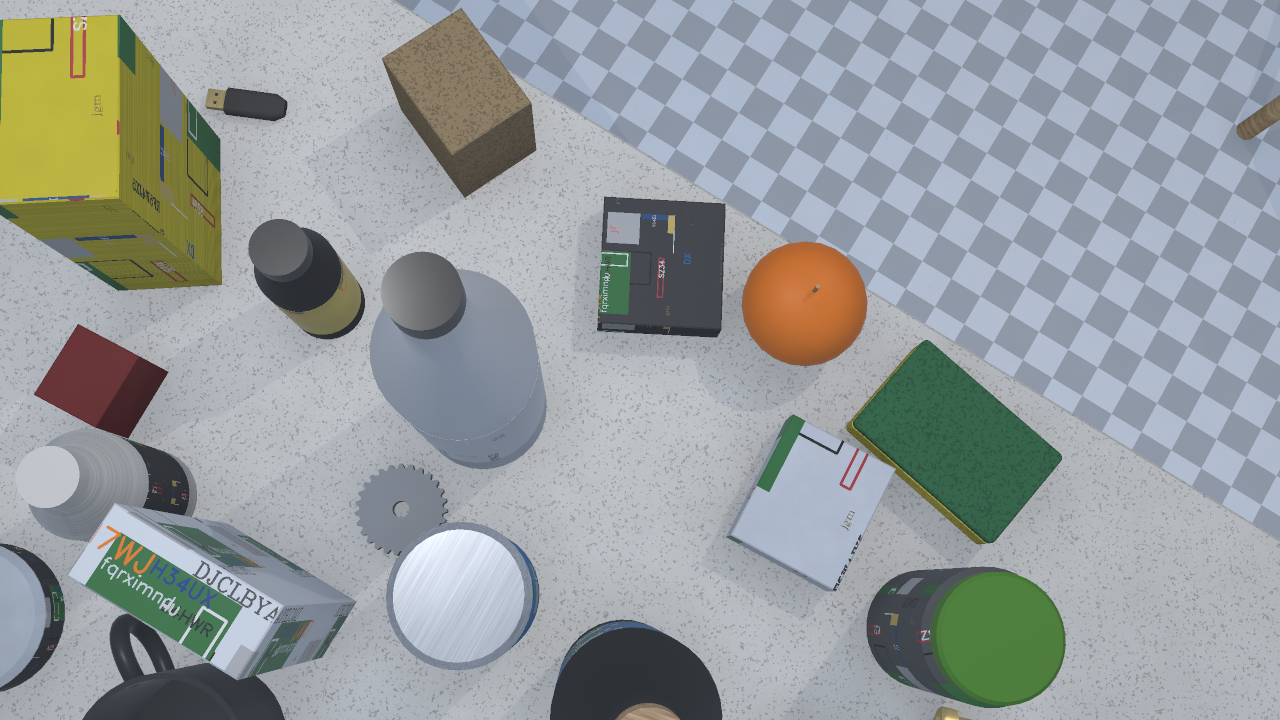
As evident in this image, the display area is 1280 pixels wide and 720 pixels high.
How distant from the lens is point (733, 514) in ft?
2.48

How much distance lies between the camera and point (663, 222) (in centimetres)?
76.0

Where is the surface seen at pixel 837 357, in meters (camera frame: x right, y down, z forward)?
(0.122, -0.002, 0.776)

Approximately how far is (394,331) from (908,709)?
0.40 metres

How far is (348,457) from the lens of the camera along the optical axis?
2.466 feet

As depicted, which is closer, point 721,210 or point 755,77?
point 721,210

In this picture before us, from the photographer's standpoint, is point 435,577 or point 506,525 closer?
point 435,577

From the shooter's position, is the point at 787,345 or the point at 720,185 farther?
the point at 720,185

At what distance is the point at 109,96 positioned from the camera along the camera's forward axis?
60.4 centimetres

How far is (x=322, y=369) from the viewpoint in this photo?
76.0 cm

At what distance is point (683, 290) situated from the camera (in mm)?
753

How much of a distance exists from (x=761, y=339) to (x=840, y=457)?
8.3cm

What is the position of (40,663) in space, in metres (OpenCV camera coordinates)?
(-0.339, 0.172, 0.711)

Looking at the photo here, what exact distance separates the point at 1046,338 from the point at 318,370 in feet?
4.09

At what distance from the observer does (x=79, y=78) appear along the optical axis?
605 millimetres

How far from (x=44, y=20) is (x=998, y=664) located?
55.5 centimetres

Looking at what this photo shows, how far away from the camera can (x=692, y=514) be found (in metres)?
0.76
